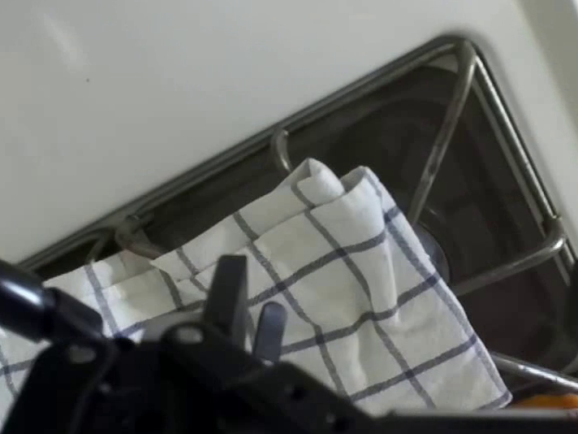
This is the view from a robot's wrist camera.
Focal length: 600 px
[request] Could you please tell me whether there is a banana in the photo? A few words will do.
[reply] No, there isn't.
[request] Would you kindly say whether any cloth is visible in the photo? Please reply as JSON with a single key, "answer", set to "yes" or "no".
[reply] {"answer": "yes"}
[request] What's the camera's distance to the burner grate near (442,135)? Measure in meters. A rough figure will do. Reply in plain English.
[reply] Depth: 0.27 meters.
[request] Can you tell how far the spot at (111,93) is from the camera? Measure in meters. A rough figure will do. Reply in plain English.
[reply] It's roughly 0.32 meters from the lens.
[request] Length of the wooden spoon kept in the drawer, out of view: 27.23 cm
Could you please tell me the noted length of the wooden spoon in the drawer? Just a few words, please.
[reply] 27.23 cm
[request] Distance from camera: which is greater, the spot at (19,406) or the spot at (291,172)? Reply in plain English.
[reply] Looks like the spot at (291,172).
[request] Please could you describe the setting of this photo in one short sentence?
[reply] The photo shows the top of a stove with metal grate bars.
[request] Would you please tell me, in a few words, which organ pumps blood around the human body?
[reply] The heart.
